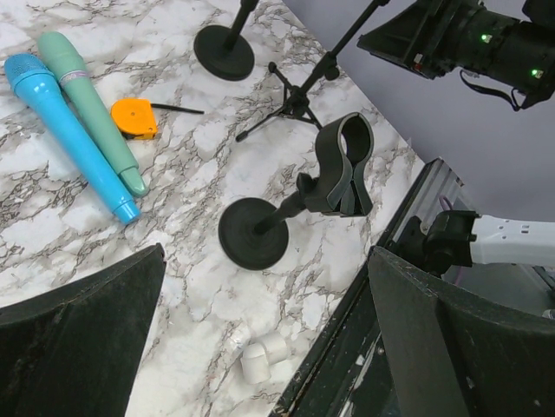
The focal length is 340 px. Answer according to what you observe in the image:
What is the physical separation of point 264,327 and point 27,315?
1.379 feet

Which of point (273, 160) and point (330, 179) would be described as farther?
point (273, 160)

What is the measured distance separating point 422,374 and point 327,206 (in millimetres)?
216

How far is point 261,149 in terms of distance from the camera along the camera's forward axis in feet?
1.88

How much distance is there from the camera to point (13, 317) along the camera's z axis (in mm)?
75

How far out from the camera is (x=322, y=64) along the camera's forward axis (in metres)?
0.51

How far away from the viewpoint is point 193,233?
0.47 m

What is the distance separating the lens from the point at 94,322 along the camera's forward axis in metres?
0.09

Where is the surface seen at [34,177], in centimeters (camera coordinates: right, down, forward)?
(-29.2, -4.2, 40.0)

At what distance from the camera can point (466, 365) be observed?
0.235ft

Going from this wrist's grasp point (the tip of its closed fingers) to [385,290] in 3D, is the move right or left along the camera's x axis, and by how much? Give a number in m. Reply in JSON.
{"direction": "right", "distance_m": 0.046}

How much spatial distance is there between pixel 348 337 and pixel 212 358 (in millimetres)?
218

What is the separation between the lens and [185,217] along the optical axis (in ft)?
1.54

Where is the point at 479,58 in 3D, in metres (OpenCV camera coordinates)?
(0.166, -0.127, 0.279)

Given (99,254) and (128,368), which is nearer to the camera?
(128,368)

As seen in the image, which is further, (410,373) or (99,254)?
(99,254)

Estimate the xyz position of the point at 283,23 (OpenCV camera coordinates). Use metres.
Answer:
(0.007, -0.400, 0.714)

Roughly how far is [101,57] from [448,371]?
575 mm

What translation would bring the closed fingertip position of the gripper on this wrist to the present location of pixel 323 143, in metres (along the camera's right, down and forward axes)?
(0.049, -0.085, 0.178)

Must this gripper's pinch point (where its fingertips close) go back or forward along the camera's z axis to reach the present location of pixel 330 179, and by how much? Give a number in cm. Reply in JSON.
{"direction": "forward", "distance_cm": 16.6}

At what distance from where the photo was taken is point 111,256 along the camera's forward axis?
411mm

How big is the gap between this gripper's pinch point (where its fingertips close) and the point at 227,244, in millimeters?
334

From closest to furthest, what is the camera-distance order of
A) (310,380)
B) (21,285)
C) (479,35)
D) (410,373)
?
(410,373) → (479,35) → (21,285) → (310,380)

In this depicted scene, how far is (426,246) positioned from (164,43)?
0.54 meters

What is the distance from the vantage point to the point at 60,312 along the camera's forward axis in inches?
3.17

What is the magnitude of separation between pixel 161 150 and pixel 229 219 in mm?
139

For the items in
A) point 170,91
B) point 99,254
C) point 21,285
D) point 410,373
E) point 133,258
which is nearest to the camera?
point 410,373
